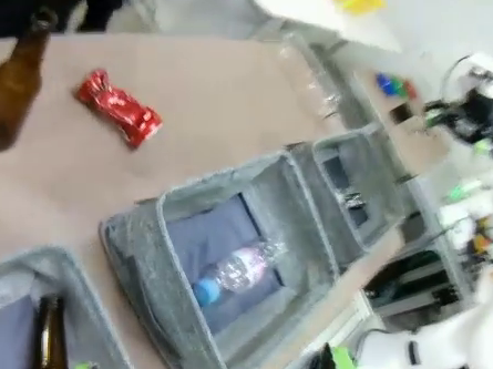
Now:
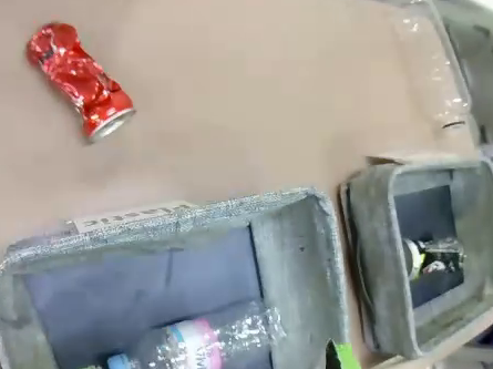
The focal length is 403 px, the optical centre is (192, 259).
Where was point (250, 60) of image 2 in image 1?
[204, 92]
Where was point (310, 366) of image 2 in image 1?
[304, 275]
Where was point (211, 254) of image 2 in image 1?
[223, 214]
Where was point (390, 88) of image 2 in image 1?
[285, 99]
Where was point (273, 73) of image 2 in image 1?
[218, 99]
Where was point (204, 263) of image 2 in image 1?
[221, 220]
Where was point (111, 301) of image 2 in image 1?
[179, 251]
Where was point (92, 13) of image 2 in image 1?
[104, 66]
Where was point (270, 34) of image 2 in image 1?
[209, 74]
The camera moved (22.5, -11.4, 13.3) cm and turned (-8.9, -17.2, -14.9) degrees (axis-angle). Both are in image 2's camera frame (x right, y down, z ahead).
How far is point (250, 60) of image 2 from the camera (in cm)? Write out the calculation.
Match in image 1: (204, 92)
Lens distortion: too large to triangulate
Estimated depth ≈ 43.8 cm
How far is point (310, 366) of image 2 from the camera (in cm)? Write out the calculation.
Match in image 1: (304, 275)
Lens distortion: too large to triangulate
Estimated depth ≈ 41.0 cm
